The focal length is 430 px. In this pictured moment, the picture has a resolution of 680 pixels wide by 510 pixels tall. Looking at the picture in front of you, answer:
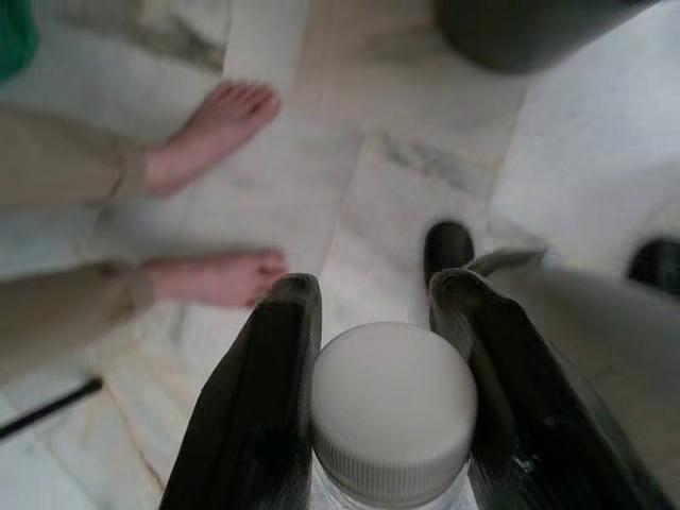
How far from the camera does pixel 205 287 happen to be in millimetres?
631

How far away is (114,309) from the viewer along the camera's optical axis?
0.528m

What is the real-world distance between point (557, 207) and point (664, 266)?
0.163m

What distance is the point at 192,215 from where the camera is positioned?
675mm

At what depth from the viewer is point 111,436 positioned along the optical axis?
2.463ft

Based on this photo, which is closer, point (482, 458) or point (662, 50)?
point (482, 458)

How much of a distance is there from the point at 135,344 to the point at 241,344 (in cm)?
74.5

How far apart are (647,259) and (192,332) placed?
2.232 ft

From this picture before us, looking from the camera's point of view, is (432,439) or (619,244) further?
(619,244)

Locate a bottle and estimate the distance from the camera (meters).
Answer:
(392,409), 0.069 meters

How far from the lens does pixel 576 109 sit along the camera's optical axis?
579mm

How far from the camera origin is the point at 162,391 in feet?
2.367

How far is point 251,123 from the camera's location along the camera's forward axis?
0.626 m

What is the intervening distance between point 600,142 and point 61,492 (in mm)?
1069

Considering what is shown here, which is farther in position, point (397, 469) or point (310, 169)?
point (310, 169)

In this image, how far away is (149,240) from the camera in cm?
69.5

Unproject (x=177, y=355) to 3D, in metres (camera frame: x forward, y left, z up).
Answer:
(0.709, 0.274, -0.169)

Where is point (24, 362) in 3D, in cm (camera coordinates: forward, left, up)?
(43.9, 32.7, -11.3)
